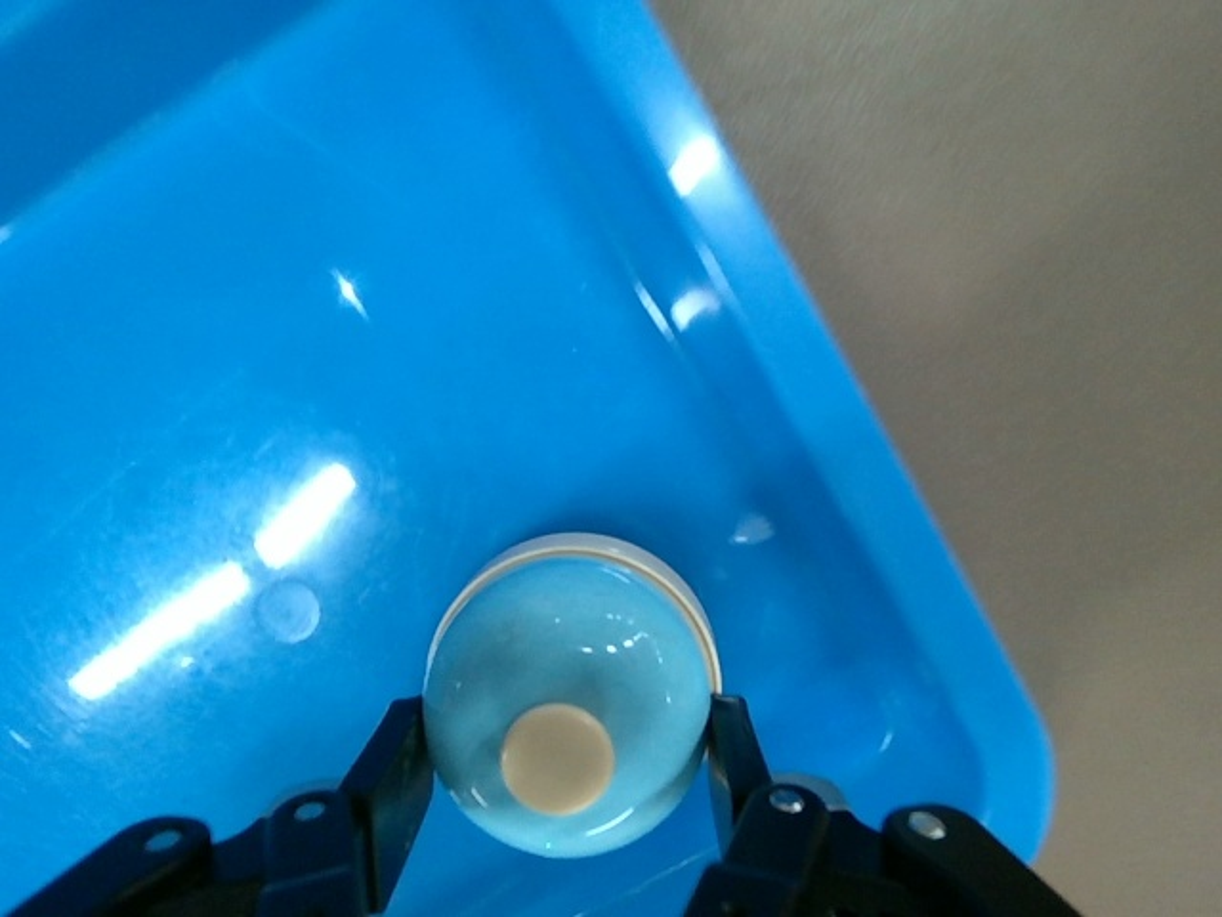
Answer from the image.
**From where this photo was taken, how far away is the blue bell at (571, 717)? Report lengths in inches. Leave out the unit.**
4.8

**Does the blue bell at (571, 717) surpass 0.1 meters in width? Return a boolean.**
false

